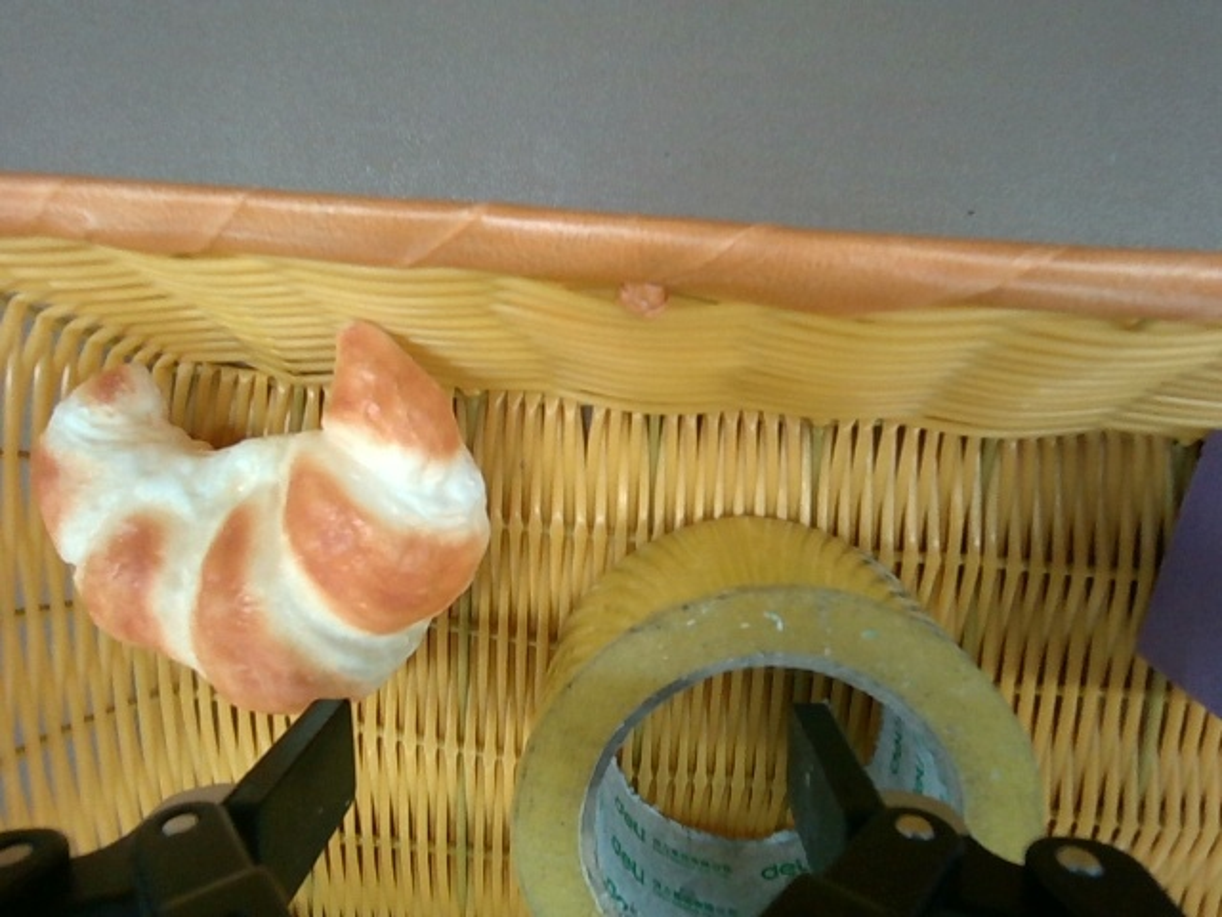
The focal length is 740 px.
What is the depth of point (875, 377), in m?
0.15
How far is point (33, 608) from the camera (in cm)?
17.7
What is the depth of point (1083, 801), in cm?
20.0
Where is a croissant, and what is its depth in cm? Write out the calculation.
Pixel: (258, 526)
Edges: (67, 563), (486, 486)
Size in the image = sqrt((486 - 67)^2 + (563 - 486)^2) = 426 px
True size: about 9.5 cm
Depth = focal length * true size / size in the image = 740 * 9.5 / 426 = 16.5 cm
